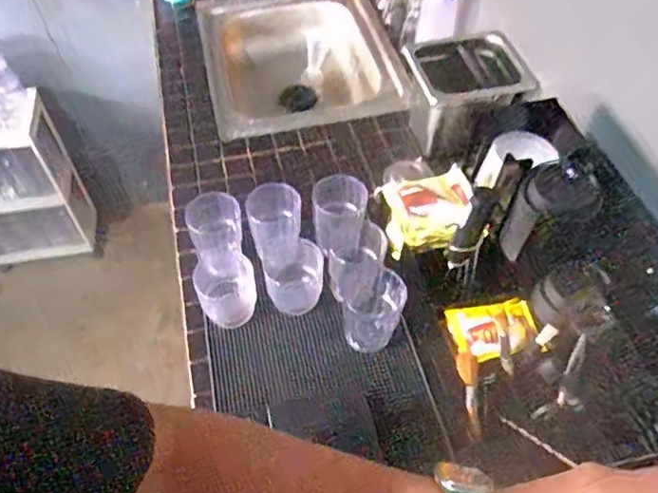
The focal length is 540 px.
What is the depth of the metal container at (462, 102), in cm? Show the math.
Endpoints: (409, 123), (515, 48)
True size: about 22.9 cm
Size in the image = sqrt((515 - 409)^2 + (123 - 48)^2) = 130 px
Distance = focal length * true size / size in the image = 540 * 22.9 / 130 = 95.1 cm
